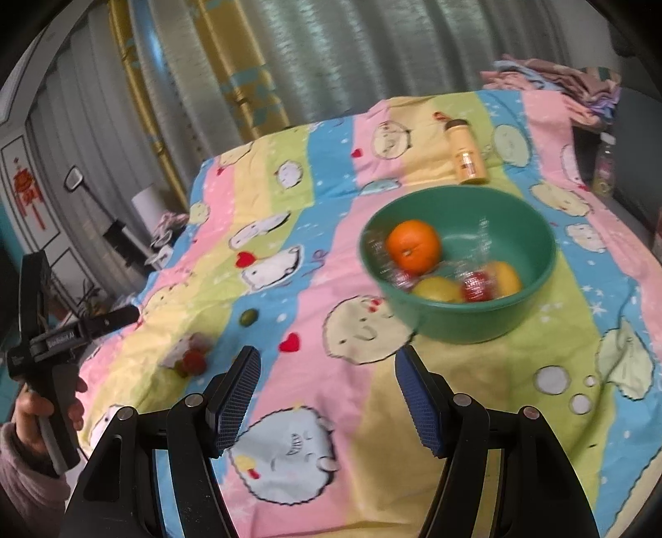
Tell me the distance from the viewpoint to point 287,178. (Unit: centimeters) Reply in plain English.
The camera is 64.1 centimetres from point 287,178.
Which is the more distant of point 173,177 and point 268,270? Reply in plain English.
Point 173,177 is farther.
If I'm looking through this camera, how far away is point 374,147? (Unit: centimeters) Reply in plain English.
Close to 52.9 centimetres.
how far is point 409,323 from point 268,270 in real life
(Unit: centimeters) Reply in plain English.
It's about 26.3 centimetres.
